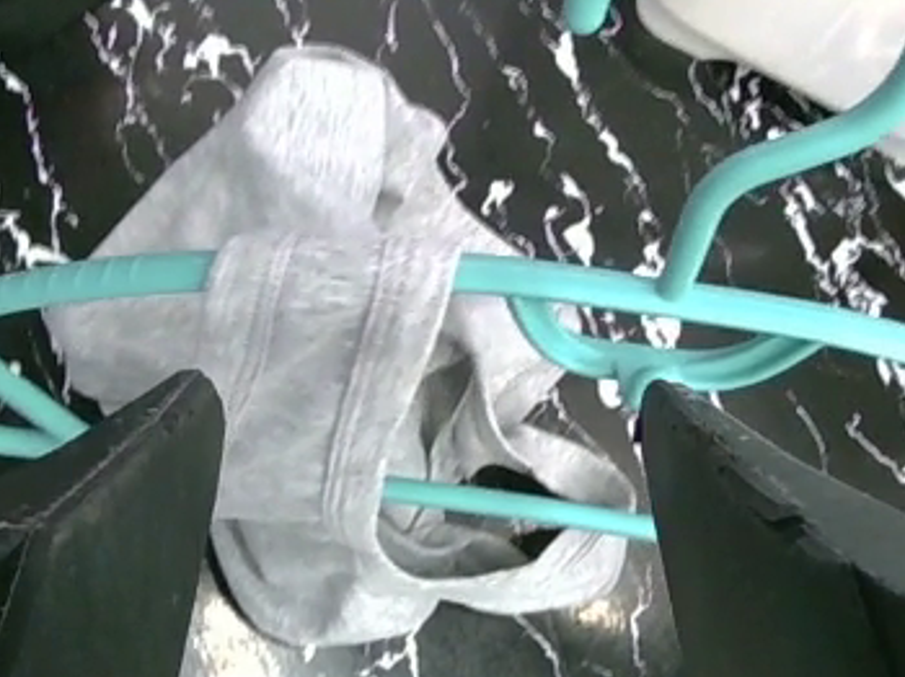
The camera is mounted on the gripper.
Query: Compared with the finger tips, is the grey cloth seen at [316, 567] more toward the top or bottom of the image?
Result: bottom
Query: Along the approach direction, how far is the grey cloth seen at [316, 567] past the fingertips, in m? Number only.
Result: 0.064
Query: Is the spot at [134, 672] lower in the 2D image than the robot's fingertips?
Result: yes
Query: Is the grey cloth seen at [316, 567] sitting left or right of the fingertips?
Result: left
